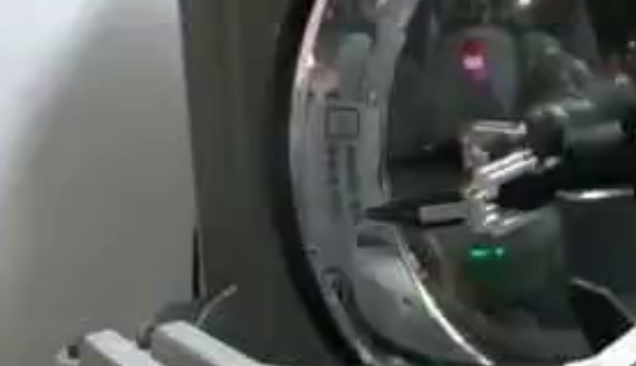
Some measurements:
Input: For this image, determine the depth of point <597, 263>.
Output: 25.8 inches
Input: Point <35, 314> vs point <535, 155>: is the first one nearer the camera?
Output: no
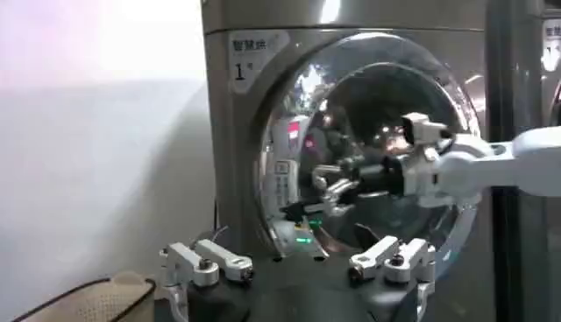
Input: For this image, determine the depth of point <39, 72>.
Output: 41.7 inches
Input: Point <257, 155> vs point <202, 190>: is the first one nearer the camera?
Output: yes
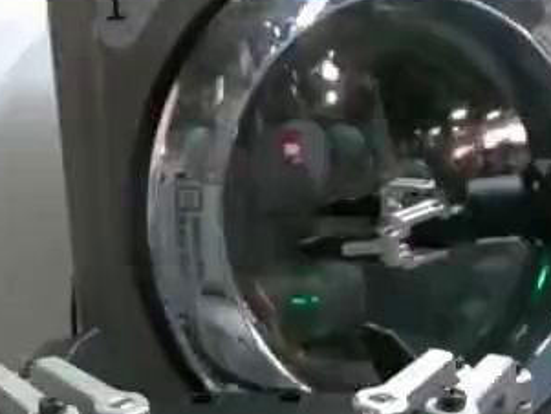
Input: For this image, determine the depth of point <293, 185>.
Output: 25.1 inches
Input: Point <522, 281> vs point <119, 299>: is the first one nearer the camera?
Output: no
